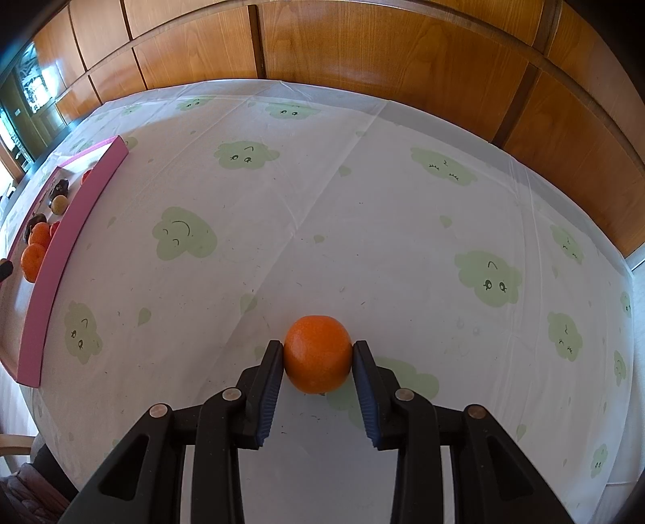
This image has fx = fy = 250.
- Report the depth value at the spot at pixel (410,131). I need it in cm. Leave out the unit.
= 22.5
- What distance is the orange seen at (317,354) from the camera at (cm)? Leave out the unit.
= 10.8
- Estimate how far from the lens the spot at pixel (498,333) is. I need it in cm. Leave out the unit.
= 13.9
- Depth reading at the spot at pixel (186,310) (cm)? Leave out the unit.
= 14.4
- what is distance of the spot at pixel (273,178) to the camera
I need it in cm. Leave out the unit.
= 19.1
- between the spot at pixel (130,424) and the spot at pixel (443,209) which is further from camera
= spot at pixel (443,209)
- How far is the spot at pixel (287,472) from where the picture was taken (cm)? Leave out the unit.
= 10.6
